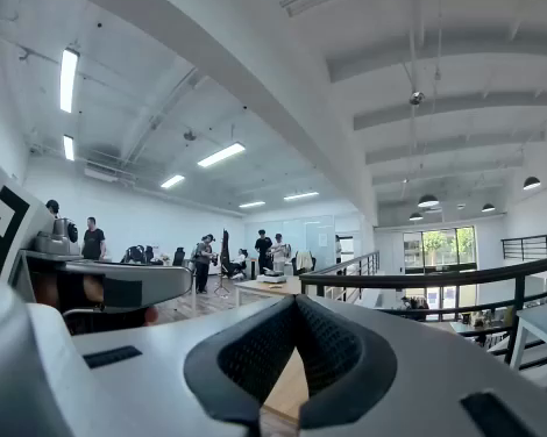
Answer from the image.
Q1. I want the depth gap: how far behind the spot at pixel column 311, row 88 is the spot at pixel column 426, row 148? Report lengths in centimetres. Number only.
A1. 177

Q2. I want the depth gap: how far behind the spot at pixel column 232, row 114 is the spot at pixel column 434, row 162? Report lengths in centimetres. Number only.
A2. 65

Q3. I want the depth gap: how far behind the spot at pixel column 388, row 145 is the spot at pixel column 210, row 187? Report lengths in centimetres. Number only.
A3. 299

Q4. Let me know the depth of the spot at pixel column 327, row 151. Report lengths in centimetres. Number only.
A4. 191

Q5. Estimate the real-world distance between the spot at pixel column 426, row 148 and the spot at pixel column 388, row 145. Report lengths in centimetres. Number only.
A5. 108

